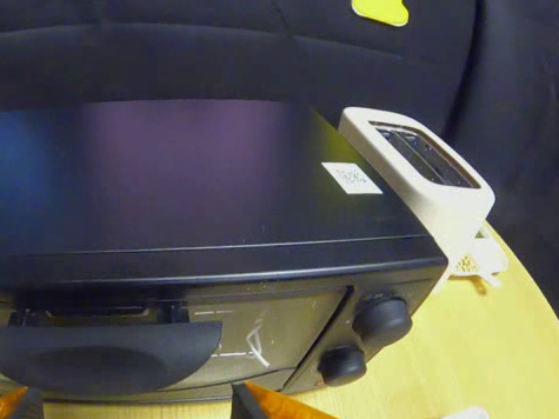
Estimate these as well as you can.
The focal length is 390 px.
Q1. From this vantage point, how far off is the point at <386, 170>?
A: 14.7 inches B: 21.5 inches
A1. A

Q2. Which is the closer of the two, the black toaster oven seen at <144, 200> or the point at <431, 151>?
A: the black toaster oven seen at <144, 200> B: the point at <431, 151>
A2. A

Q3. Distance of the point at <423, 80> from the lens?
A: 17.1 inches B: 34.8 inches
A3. B

